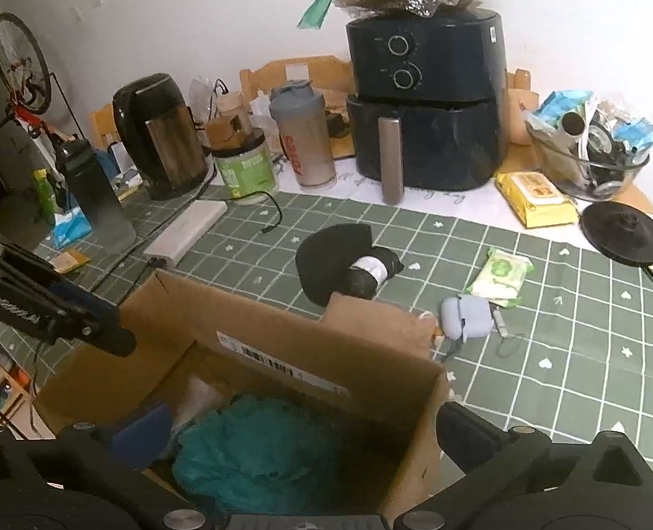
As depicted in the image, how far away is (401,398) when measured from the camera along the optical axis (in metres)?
0.249

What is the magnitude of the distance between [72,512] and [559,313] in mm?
494

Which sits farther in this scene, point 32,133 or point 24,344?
point 32,133

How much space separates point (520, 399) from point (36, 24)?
2603 mm

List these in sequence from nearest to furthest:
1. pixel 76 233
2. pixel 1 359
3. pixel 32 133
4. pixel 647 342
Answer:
1. pixel 647 342
2. pixel 76 233
3. pixel 1 359
4. pixel 32 133

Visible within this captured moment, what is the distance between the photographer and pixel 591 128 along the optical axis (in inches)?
20.71

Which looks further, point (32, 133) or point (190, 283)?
point (32, 133)

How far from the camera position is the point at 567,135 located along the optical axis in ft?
1.440

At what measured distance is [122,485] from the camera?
5.9 centimetres

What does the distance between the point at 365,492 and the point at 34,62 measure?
2.458m

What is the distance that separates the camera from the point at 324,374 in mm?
281

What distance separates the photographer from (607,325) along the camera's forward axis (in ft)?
1.299

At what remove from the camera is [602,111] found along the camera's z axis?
521mm

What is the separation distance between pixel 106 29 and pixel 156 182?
1.120m

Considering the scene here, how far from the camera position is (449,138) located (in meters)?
0.583

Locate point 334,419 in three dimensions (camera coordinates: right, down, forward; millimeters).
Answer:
(7, 121, 304)

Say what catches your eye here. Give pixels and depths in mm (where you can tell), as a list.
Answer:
- kettle (158, 136): 758 mm
- teal mesh bath pouf (257, 460)
- air fryer (426, 109): 566 mm
- open cardboard box (290, 342): 283 mm

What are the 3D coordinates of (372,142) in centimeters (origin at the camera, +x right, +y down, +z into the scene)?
(7.8, -20.7, 66.3)
